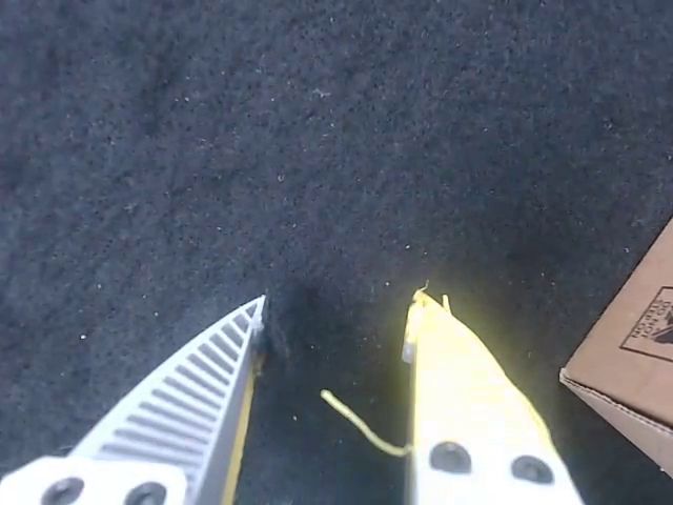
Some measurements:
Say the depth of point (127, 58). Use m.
0.130 m
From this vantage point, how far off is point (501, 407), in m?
0.087 m
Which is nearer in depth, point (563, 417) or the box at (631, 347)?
The box at (631, 347)
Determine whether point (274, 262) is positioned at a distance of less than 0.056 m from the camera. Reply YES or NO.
NO
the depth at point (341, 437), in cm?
13.6 cm
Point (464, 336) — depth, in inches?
4.3 in
